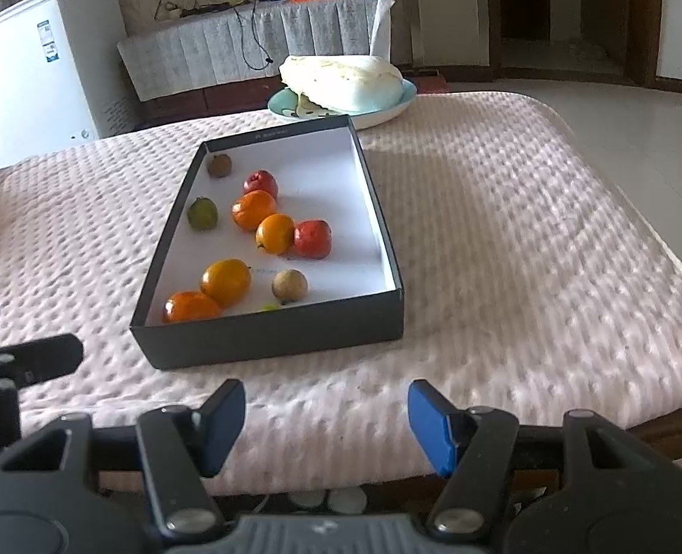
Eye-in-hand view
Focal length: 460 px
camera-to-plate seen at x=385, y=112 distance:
53.3 centimeters.
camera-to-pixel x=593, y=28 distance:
257.7 centimeters.
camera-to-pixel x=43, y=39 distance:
145.2 centimeters.
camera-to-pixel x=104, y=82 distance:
177.4 centimeters.
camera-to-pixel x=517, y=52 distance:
247.5 centimeters.
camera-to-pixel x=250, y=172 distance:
50.1 centimeters.
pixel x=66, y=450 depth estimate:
6.7 centimeters.
